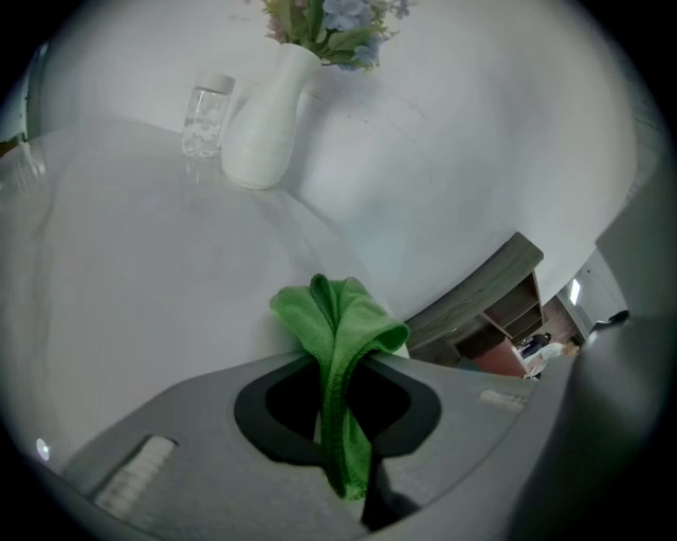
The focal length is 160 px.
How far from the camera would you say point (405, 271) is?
48.8 centimetres

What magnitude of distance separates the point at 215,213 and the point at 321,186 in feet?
0.833

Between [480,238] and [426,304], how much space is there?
12.92 inches

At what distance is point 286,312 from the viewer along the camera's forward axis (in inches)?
4.06

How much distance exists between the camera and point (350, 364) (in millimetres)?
82

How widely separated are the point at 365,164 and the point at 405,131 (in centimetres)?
11.2

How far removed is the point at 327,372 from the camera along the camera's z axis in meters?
0.087

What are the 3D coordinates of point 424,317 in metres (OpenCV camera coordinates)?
(0.376, 0.208, 0.615)

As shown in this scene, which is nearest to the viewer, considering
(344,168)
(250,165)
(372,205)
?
(250,165)

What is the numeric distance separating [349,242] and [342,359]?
369 mm

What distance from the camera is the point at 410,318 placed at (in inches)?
26.31

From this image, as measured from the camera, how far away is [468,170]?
0.286 meters

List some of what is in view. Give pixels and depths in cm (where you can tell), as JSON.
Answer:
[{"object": "green cloth", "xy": [341, 316], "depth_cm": 10.9}, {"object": "white tabletop", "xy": [139, 274]}]

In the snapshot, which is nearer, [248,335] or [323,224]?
[248,335]

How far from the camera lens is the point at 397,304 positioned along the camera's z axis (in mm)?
598

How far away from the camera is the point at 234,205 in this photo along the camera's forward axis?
0.169m

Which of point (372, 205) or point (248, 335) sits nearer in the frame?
point (248, 335)

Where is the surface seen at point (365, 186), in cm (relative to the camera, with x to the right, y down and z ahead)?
(6.6, -18.8, 33.8)
